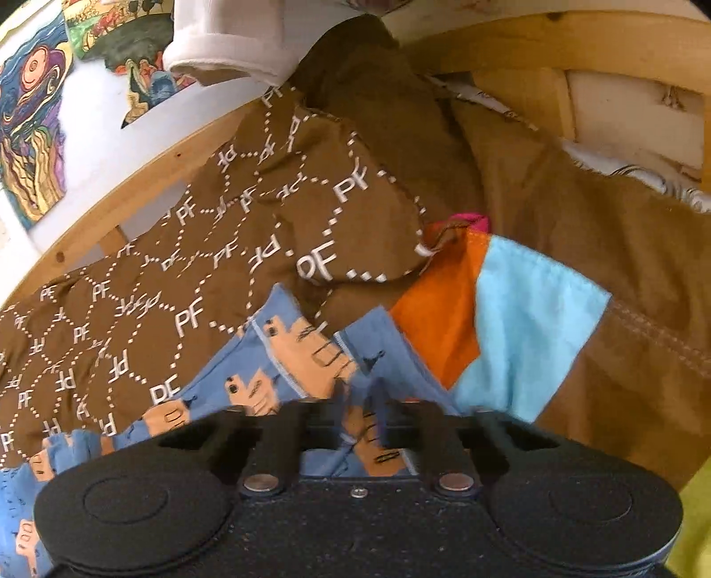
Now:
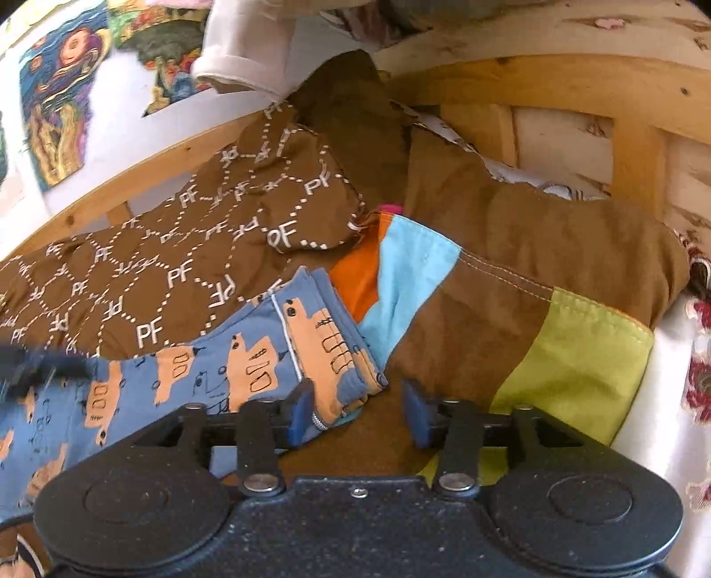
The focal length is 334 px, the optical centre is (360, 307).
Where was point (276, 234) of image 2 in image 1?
[309, 263]
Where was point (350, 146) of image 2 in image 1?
[381, 129]
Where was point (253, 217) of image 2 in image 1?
[271, 236]
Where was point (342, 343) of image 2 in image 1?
hidden
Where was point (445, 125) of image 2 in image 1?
[486, 95]
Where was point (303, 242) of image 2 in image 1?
[351, 274]
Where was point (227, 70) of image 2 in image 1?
[207, 52]
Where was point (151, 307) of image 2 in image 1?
[163, 363]
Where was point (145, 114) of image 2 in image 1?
[123, 125]
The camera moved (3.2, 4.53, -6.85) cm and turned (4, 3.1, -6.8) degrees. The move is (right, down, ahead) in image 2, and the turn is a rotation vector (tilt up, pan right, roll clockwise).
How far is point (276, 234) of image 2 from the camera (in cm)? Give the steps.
Match in image 1: (309, 263)
Lens distortion: small
With the camera's turn undone = (309, 263) rotated by (-4, -3.1, 6.8) degrees = (295, 279)
Shift in y = 279 - 234 = 45 px
Pixels from centre = 279 - 307 = -28 px
Depth = (focal length * move down - pixels from centre * move ahead) / shift = (334 * 4.53 - (-28) * (-6.85)) / 45 = (1513.02 - 191.8) / 45 = 1321.22 / 45 = 29.4 cm
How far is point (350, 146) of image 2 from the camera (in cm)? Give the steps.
Match in image 1: (381, 129)
Lens distortion: too large to triangulate
Estimated depth: about 33.4 cm
